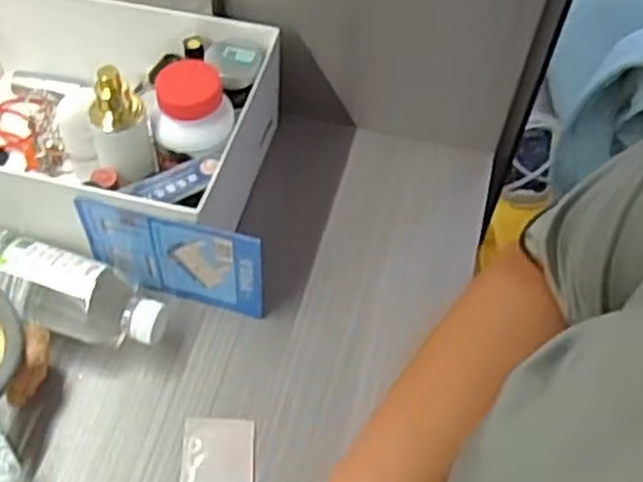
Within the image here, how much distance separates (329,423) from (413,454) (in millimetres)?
214

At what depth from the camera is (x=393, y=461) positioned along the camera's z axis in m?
0.36

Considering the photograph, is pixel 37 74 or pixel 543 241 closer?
pixel 543 241

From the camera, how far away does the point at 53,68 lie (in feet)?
2.38

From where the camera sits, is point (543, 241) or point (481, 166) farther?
point (481, 166)

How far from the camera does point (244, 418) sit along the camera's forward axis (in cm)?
56.2

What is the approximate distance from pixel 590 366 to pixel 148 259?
389mm

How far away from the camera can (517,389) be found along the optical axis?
285mm

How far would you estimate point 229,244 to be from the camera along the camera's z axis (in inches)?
21.25

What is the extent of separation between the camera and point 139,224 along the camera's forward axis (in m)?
0.55

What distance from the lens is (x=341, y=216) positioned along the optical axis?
2.256ft

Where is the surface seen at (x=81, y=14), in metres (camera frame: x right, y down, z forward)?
(-0.213, -0.202, 0.674)

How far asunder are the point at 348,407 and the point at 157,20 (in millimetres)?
359

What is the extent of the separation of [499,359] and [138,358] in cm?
30.2

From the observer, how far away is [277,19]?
673mm

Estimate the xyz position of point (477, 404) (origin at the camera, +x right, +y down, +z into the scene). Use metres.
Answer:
(0.070, 0.075, 0.371)

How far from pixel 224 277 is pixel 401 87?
26.9cm

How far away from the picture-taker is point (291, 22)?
67.9 centimetres

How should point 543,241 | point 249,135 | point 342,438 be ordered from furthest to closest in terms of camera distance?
point 249,135 > point 342,438 > point 543,241

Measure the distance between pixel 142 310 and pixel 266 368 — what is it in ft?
0.34

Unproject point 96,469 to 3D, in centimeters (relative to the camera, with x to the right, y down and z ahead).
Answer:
(-15.6, 16.0, 52.7)

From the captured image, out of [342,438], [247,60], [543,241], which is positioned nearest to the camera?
[543,241]
